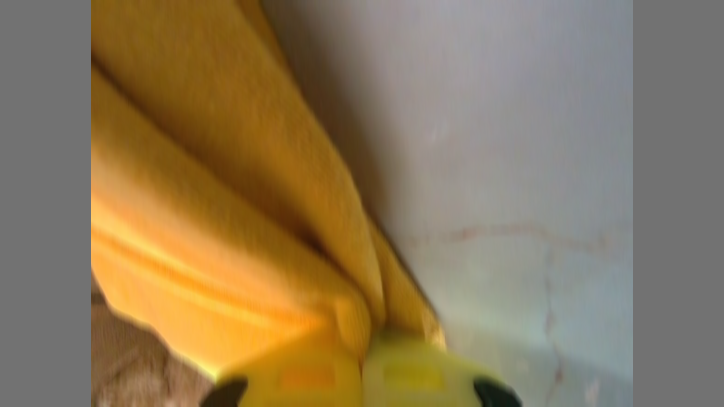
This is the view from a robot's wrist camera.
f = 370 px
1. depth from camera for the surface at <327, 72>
Around 53 millimeters.
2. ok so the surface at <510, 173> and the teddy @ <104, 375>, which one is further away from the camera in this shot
The teddy @ <104, 375>.
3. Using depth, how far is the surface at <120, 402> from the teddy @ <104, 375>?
Around 24 millimeters.
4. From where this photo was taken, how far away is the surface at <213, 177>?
Around 64 millimeters.
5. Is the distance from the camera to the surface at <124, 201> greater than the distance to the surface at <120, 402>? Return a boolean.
False
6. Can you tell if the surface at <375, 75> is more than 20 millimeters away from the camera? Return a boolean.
True
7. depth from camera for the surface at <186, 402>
Around 273 millimeters.
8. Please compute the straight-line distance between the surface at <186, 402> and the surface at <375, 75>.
Around 313 millimeters.
